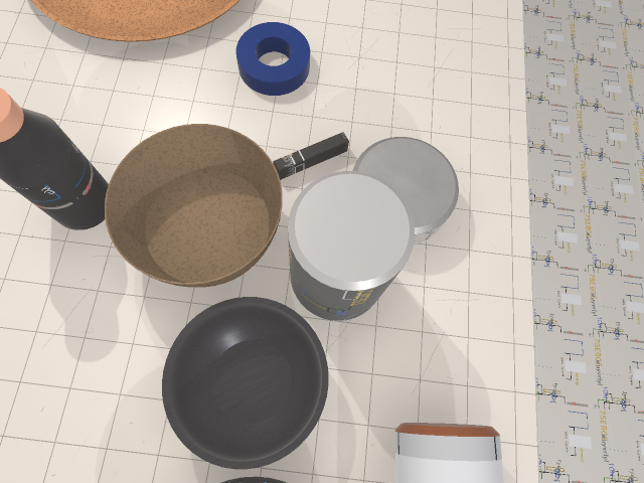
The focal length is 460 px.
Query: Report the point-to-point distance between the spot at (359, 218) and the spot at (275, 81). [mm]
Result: 196 mm.
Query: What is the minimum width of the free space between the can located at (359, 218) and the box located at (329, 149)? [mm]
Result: 58 mm.
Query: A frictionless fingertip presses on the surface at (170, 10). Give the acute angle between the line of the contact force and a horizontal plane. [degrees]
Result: 90 degrees.
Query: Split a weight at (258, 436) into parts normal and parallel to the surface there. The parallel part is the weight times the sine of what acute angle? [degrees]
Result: 44 degrees.
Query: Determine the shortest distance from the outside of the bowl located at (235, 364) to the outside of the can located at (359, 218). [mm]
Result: 12 mm.
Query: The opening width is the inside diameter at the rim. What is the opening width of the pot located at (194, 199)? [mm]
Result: 119 mm.
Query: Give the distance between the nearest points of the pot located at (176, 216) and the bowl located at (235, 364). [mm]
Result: 13 mm.
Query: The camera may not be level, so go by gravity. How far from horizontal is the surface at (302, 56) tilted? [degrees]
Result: 0 degrees.
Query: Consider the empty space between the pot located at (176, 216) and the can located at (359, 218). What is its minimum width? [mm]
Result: 12 mm.
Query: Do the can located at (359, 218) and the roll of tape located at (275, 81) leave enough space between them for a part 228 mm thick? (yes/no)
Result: No.
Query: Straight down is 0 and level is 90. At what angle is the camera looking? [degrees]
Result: 19 degrees.
